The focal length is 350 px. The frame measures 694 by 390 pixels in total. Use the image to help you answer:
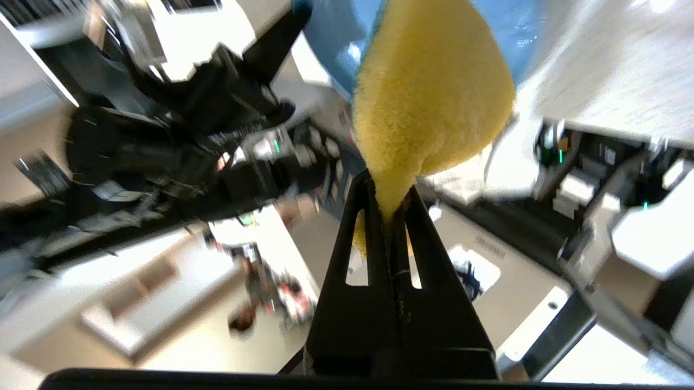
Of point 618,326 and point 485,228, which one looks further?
point 485,228

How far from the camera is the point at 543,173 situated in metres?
1.007

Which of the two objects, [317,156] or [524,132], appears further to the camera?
[524,132]

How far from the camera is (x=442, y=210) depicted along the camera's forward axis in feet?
1.603

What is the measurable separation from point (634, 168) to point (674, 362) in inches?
24.46

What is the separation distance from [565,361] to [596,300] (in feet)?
0.281

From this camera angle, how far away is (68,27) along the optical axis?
0.934 metres

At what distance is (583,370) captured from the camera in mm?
405

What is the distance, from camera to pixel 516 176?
1082 mm

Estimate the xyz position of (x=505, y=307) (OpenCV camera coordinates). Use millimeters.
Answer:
(163, 117, 362)

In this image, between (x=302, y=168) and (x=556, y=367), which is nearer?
(x=556, y=367)

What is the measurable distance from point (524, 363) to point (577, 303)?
0.125 m

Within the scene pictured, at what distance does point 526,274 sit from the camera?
0.409 meters

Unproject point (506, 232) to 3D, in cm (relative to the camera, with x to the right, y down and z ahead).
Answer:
(21.1, 4.8, 46.7)

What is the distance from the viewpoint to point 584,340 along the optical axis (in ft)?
1.293

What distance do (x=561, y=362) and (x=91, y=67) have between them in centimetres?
130.9

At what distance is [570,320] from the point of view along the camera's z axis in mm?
406

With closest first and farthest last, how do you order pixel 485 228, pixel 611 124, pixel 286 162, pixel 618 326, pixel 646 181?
pixel 611 124, pixel 618 326, pixel 485 228, pixel 286 162, pixel 646 181

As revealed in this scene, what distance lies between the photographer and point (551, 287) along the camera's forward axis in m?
0.400

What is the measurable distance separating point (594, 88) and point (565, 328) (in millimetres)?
305

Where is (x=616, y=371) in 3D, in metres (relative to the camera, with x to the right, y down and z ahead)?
(0.292, 0.191, 0.377)

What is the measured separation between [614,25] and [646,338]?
1.082 ft

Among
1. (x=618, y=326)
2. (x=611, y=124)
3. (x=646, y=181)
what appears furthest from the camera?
(x=646, y=181)
